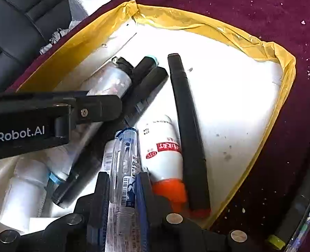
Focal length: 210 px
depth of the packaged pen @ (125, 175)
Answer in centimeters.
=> The depth is 12.8cm.
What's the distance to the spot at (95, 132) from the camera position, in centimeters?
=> It's 15.5cm away.
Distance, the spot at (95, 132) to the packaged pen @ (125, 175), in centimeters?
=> About 4.5cm.
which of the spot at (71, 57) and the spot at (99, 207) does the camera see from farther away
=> The spot at (71, 57) is more distant.
